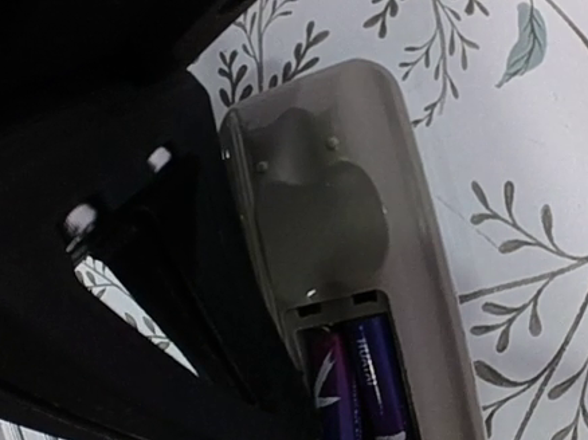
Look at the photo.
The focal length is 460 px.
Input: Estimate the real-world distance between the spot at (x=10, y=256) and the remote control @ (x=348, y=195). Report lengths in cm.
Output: Looks like 7 cm.
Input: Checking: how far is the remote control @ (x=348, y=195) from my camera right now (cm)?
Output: 10 cm, roughly.
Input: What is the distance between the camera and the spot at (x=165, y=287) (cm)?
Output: Depth: 9 cm.
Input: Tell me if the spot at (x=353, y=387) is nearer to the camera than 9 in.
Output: yep
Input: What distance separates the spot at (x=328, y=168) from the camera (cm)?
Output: That's 10 cm.
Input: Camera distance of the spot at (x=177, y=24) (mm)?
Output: Maybe 67 mm.
